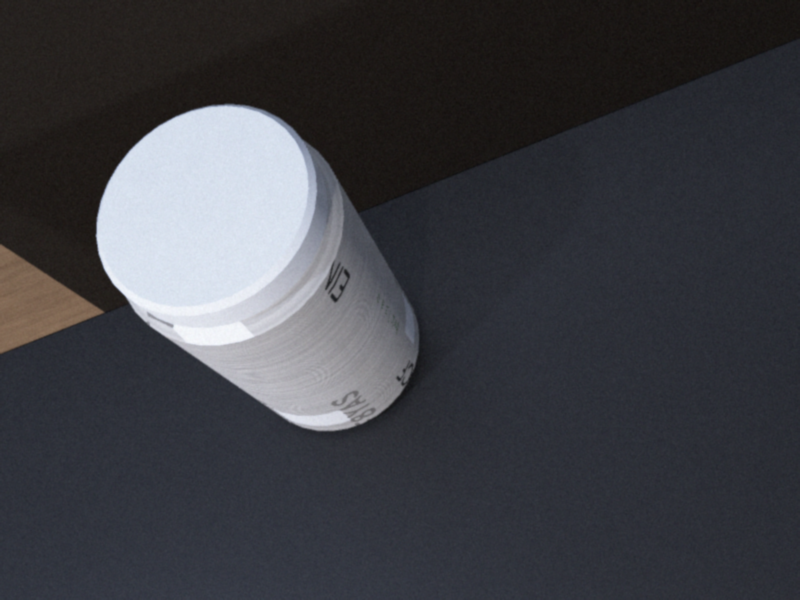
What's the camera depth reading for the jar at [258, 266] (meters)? 0.25 meters
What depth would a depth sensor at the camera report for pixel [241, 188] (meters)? 0.26 meters
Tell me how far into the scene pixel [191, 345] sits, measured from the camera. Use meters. 0.27 meters
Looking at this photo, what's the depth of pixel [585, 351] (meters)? 0.37 meters
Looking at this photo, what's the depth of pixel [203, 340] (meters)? 0.27 meters
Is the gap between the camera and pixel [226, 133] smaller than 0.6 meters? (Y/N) Y
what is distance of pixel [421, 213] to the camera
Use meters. 0.41 meters
